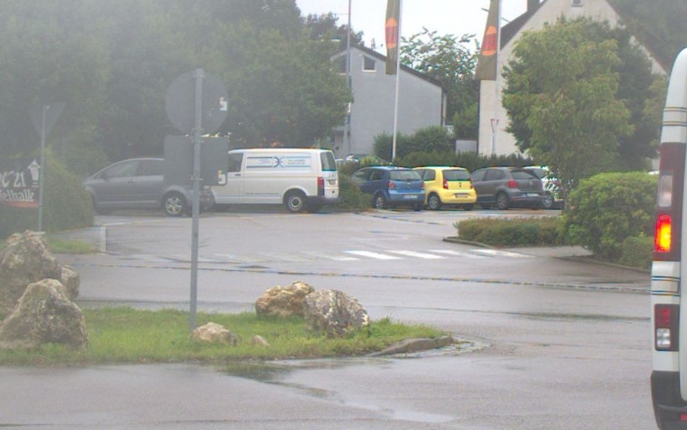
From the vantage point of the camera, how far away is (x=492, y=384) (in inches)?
664

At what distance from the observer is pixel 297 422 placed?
45.8 ft

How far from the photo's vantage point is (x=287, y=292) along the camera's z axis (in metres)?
24.7

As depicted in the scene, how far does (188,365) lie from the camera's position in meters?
18.2

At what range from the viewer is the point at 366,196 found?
79453mm

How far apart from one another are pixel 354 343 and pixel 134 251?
2546cm

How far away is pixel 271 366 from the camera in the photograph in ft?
61.3

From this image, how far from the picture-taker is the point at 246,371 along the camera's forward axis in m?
18.9

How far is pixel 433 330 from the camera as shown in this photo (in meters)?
22.4

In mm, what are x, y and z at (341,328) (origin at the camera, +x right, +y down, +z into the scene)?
(-13, 941, 20704)

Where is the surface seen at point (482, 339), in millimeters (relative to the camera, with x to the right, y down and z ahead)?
(1259, 1125, 22496)

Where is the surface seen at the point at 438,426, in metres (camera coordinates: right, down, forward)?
(0.54, 1.19, 14.05)

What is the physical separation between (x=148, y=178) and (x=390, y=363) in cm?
4679

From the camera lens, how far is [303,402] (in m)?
15.2
